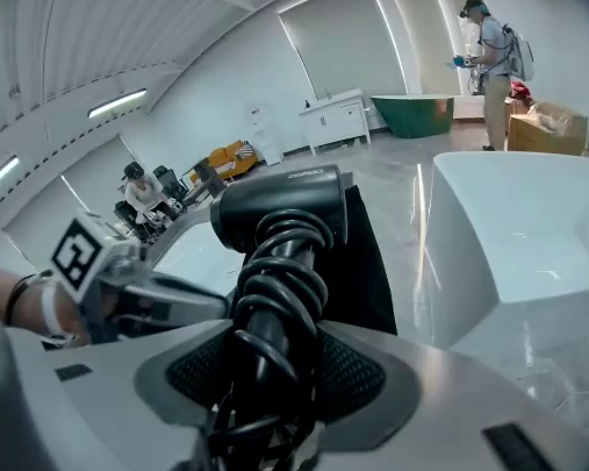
Depth reading at pixel x=157, y=152? Round it. Use a full sentence.
Answer: Looking through the camera, pixel x=157, y=152 is about 3.7 m away.
Of pixel x=397, y=268 and pixel x=395, y=175, which one is farther from the camera? Use a full sentence.
Answer: Of pixel x=395, y=175 and pixel x=397, y=268, the camera is farther from pixel x=395, y=175.
Next: depth of pixel x=351, y=119 minus depth of pixel x=401, y=105. Round it. Use a full sentence.
Answer: Relative to the camera, pixel x=351, y=119 is deeper than pixel x=401, y=105 by 0.5 m.
Estimate depth: pixel x=403, y=114. Round it. Use a full sentence.
Answer: The camera is separated from pixel x=403, y=114 by 2.0 m.
How far do you reckon pixel x=202, y=131 is from pixel x=401, y=105? Round it. Use a full sentence.
Answer: Measured in 3D, the distance from pixel x=202, y=131 to pixel x=401, y=105 is 4.0 m.
How far back from the lens is pixel x=202, y=131? Round it. Use a full sentence.
Answer: The distance from the camera to pixel x=202, y=131 comes out to 3.4 m.
